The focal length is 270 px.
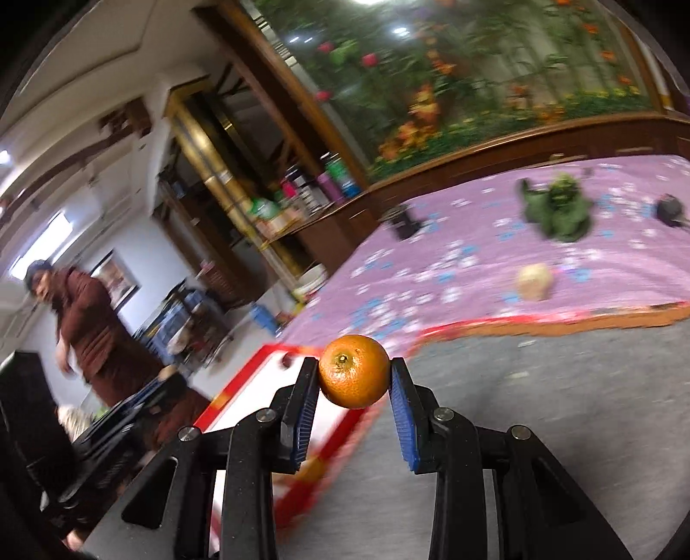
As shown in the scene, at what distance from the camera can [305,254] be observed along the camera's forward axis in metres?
2.427

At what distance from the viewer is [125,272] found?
3.585 metres

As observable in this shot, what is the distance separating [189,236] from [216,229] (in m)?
1.414

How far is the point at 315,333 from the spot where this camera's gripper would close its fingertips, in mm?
324

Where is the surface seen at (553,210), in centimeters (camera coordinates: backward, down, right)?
(-27.1, -11.8, 27.6)

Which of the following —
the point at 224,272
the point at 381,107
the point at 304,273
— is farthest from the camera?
the point at 224,272

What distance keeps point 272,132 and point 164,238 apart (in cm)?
294.6

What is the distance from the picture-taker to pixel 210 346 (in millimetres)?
3111

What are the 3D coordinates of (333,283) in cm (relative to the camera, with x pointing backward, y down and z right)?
(-56.7, -2.7, -4.0)

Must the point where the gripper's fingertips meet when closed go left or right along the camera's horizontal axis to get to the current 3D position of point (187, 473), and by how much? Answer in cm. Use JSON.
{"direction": "left", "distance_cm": 4.4}

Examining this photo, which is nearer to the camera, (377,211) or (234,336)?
(377,211)

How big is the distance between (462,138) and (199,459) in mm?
1430

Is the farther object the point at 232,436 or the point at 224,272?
the point at 224,272

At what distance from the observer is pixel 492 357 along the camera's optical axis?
0.699 ft

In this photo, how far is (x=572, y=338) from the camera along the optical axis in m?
0.168

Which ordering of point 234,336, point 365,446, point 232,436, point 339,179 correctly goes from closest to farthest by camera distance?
point 232,436 < point 365,446 < point 339,179 < point 234,336

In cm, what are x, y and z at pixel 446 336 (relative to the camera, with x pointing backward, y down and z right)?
(-26.5, 4.3, 9.9)

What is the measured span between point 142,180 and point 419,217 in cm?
480.5

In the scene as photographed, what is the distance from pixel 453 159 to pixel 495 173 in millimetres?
215

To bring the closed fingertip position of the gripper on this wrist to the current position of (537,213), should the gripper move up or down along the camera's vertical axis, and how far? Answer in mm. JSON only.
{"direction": "up", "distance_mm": 146}

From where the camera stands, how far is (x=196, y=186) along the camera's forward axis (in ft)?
12.497

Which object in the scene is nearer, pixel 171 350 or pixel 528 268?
pixel 528 268

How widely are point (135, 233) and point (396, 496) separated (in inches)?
226.32

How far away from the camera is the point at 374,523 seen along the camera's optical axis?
146 mm

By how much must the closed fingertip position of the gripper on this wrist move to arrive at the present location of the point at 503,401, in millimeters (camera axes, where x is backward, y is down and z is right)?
(-47, 48, 121)

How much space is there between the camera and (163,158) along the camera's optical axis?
101.51 inches

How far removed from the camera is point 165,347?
287.6cm
